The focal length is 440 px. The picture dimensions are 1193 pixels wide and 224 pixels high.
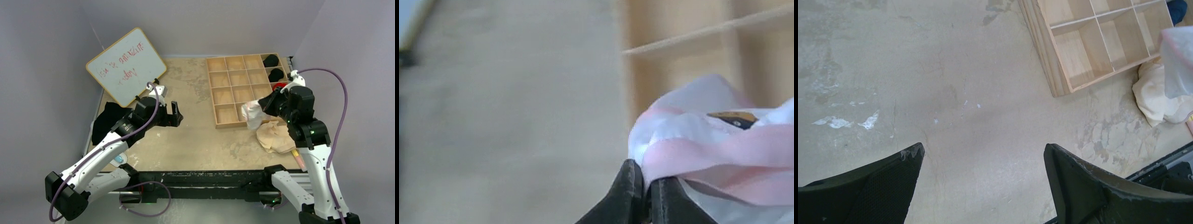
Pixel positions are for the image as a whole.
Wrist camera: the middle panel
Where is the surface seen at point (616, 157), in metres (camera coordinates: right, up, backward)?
(0.023, -0.051, -0.493)

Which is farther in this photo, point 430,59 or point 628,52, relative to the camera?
point 430,59

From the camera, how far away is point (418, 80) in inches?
27.54

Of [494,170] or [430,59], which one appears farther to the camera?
[430,59]

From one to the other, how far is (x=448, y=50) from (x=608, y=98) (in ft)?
0.948

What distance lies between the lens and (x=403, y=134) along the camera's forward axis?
70.3cm

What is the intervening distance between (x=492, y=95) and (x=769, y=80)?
1.198 feet

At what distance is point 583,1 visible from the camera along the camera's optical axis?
1.799 feet

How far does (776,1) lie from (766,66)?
0.062 m

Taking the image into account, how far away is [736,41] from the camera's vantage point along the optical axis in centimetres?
41.5

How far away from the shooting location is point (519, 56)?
0.594 m

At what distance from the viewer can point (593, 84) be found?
52.4 cm

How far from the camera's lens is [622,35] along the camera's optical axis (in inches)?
18.18

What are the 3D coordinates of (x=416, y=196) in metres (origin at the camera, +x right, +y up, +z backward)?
(-0.257, -0.123, -0.668)

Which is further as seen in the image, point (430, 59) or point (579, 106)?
point (430, 59)

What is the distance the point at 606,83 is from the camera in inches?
20.20

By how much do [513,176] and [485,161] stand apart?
5.4 centimetres
